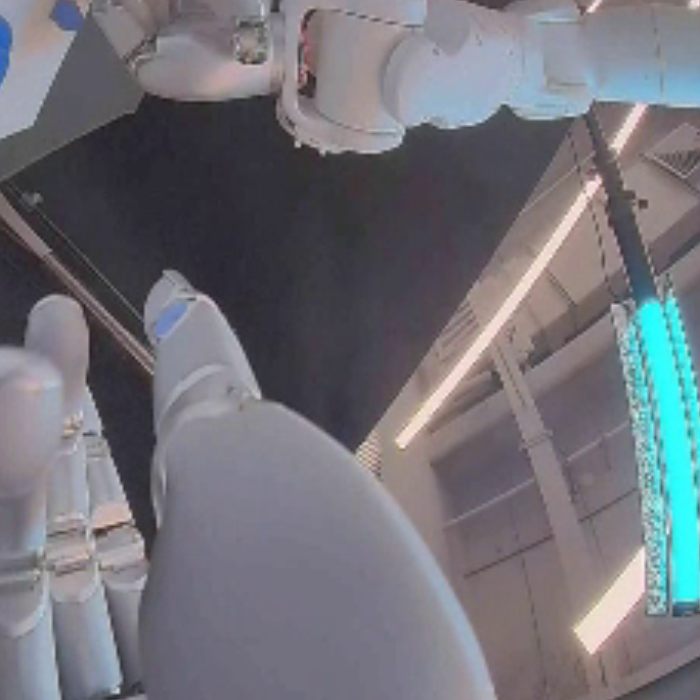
how far away is the spot at (41, 191) from the camera in this shot
Report lengths in cm. Roughly is fine. Say it as you would aloud.
Seventy-four centimetres.
Is the spot at (541, 382) further away from the camera than the spot at (397, 231)? Reply YES or NO.
YES.
the camera and the spot at (314, 366) more than 57 centimetres apart? Reply YES or NO.
YES.
How far back from the lens is the spot at (1, 256)? Report lengths in cm. Roughly is fine. Say it as you would aloud.
Fifty-eight centimetres.
Estimate the true distance between the spot at (314, 366) and the spot at (422, 314). Report lengths in cm. Roughly is fine. Say it as you would aloud.
Forty-two centimetres.
Work out how far the spot at (422, 314) is from the camera's viewpoint. Report lengths in cm. Roughly is fine. Say it as you would aloud.
One hundred fifty centimetres.
Distance of the spot at (330, 247) from camera < 220 centimetres? Reply YES or NO.
YES.
Straight-line distance, the spot at (397, 231) to the spot at (330, 247)? Report lengths in cm. Roughly is fine. Say it as you would aloud.
Twenty-four centimetres.
